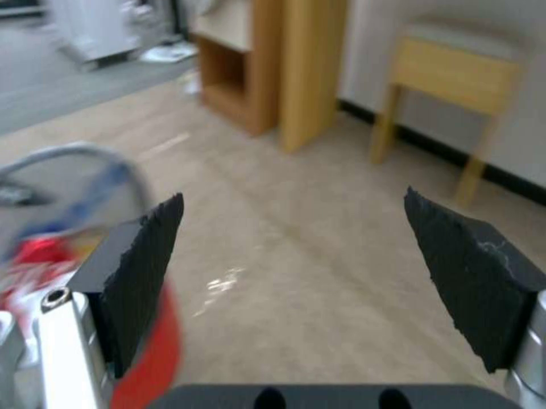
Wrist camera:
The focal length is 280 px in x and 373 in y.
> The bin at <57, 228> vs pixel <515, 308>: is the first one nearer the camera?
Nope
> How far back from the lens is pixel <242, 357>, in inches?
About 24.2 inches
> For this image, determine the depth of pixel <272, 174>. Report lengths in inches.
About 42.6 inches
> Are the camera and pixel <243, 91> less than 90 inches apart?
Yep
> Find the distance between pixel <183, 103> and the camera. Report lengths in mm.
About 1492 millimetres
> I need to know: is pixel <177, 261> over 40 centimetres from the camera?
Yep
